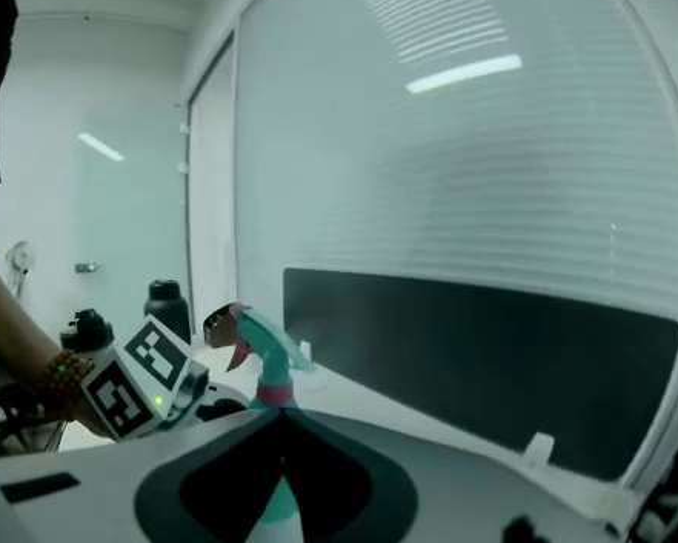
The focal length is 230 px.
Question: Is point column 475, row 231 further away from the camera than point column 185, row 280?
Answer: no

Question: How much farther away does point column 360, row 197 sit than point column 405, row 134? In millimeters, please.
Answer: 79 mm

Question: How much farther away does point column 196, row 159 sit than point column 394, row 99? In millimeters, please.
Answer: 1160 mm

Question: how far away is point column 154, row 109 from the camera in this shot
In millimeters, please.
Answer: 1400 mm

